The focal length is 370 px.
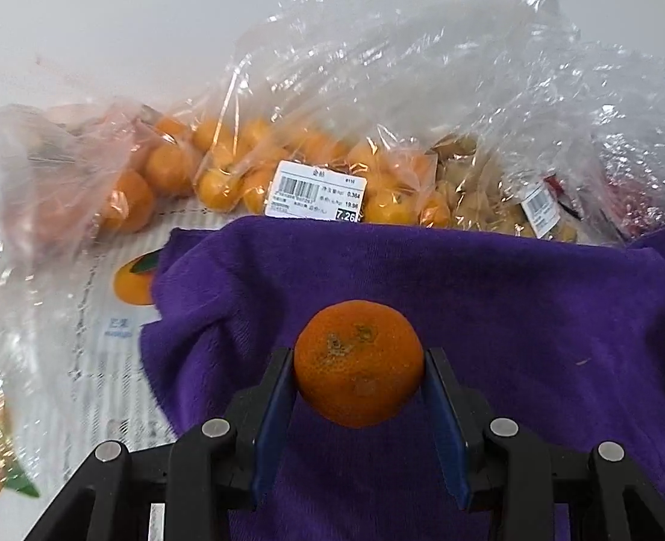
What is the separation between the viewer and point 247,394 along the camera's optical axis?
0.09 metres

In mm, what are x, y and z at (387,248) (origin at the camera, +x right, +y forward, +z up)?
(29, 195, 12)

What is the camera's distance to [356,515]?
0.13 metres

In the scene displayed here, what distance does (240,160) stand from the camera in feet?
0.73

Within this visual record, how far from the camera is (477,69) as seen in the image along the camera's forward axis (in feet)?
0.75

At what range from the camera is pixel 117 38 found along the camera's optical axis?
21.1 centimetres

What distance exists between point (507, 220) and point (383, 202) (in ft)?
0.28

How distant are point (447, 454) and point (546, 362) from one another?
150 mm

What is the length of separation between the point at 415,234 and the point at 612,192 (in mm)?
197

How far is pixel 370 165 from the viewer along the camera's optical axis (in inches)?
8.79

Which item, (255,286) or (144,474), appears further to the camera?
(255,286)

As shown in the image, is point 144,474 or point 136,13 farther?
point 136,13

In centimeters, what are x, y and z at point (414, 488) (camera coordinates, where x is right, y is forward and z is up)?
(3.5, 14.3, -9.8)

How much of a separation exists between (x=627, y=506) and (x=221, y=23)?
322 millimetres

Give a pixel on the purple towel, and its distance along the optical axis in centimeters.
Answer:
[514,315], 20.7 centimeters

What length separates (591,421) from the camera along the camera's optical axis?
0.16m

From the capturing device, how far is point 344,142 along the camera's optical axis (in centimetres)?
22.9

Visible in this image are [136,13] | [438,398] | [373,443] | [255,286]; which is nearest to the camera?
[438,398]
